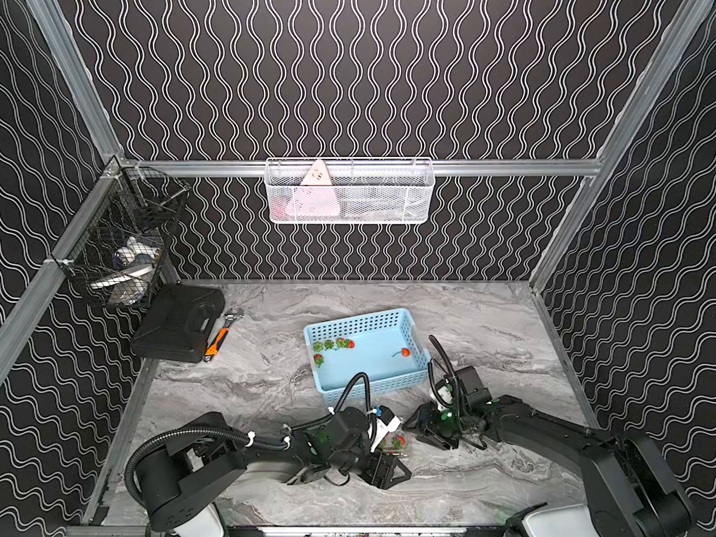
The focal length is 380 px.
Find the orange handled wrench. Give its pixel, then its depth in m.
(231, 315), 1.125 m
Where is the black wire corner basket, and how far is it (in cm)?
(126, 226), 102.0 cm
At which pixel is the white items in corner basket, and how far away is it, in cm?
(136, 261), 88.2 cm
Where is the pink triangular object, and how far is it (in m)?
(316, 195), 0.875 m
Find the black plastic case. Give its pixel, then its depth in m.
(178, 323), 1.051 m
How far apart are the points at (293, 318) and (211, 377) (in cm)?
28.7
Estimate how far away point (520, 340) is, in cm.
109.2
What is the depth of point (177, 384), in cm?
99.5
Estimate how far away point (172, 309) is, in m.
1.068
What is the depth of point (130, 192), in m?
0.961
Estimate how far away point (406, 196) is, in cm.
88.1
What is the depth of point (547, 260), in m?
1.166
